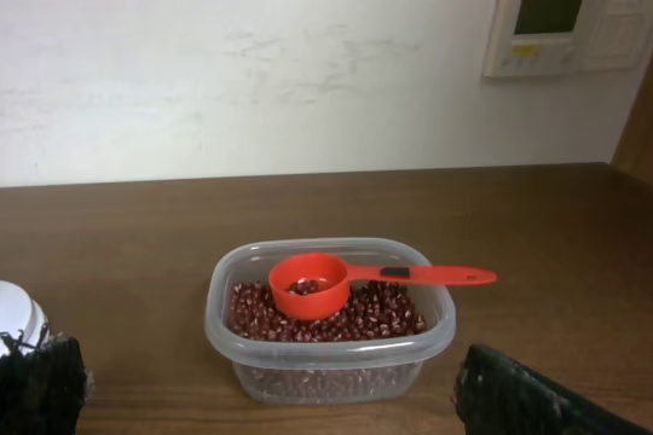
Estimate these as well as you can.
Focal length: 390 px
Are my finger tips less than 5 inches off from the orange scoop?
no

